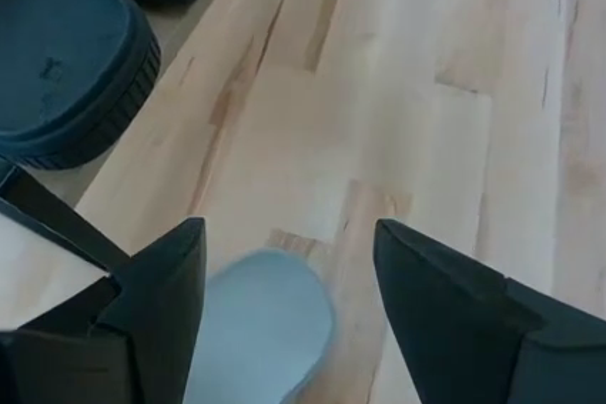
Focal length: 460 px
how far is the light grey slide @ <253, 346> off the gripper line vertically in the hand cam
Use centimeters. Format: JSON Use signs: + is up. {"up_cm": -13.3}
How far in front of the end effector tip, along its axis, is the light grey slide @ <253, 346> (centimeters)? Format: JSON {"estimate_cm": 11.1}
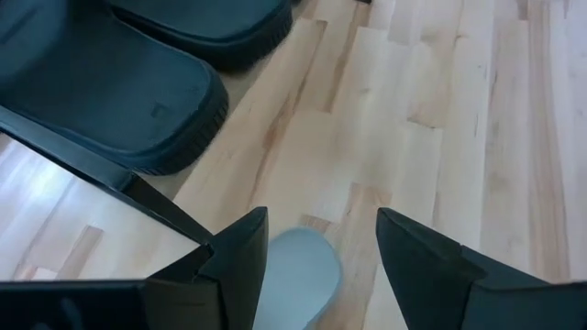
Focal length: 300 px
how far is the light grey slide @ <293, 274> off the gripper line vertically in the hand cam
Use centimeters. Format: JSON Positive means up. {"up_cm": -12.3}
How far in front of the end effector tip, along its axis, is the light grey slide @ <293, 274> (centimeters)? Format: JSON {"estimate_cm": 11.9}
